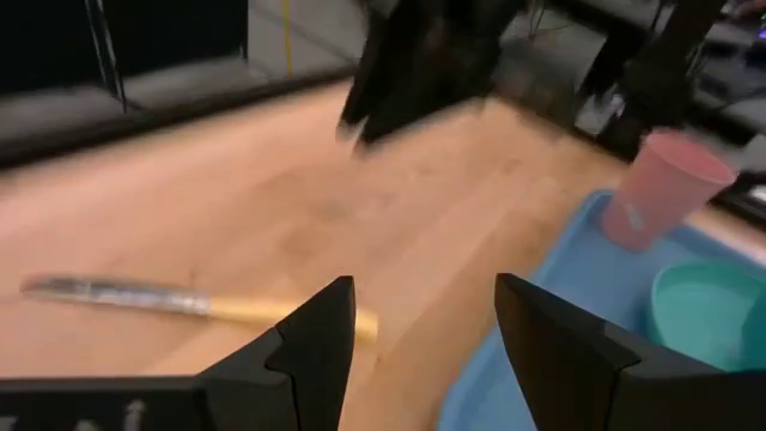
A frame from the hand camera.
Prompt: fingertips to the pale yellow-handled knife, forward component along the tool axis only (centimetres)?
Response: About 10.8 centimetres.

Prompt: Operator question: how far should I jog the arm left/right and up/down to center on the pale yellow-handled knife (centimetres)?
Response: Left by 20.0 centimetres and down by 6.4 centimetres.

